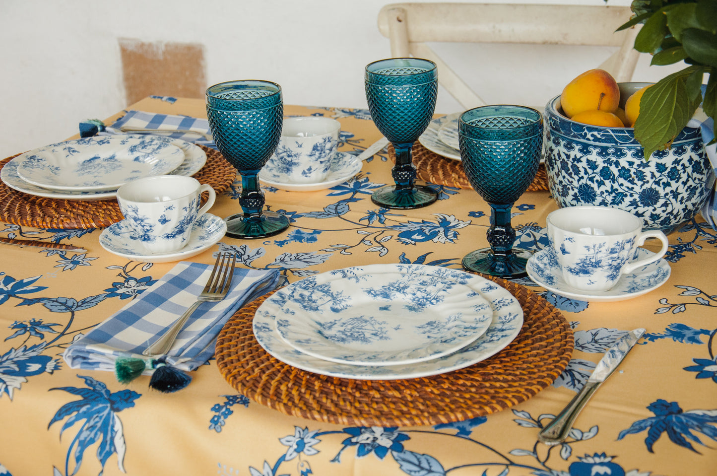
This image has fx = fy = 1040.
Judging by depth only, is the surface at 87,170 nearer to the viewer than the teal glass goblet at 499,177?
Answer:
No.
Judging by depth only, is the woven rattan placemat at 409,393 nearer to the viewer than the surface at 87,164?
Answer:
Yes.
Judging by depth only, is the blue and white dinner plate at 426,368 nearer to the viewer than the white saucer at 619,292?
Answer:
Yes.
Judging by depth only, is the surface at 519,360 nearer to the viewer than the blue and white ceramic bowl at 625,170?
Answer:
Yes.
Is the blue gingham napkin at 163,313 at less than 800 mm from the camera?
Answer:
No.
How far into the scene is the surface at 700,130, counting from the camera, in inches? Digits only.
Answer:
45.4
